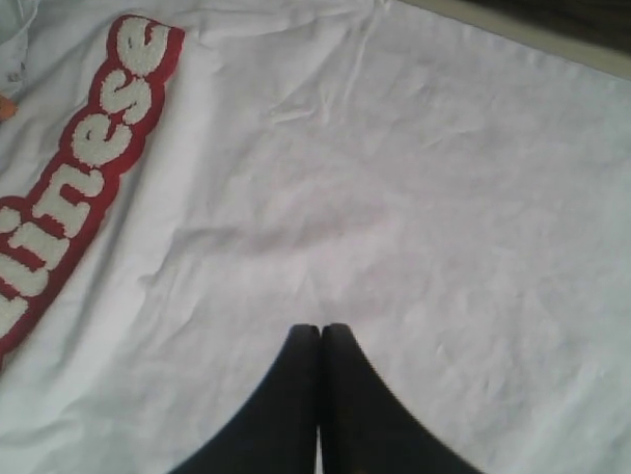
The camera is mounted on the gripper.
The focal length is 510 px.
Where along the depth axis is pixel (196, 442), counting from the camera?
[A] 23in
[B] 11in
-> B
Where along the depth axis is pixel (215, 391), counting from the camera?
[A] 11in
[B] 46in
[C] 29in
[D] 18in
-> A
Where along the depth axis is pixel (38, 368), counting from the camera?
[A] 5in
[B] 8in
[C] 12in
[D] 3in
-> C
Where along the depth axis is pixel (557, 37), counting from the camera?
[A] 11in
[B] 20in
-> A
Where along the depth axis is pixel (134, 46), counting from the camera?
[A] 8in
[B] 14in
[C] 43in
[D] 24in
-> B
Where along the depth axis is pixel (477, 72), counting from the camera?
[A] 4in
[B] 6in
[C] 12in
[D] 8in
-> C
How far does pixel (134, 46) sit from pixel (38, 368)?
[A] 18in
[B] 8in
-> B
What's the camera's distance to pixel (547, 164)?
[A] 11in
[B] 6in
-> A
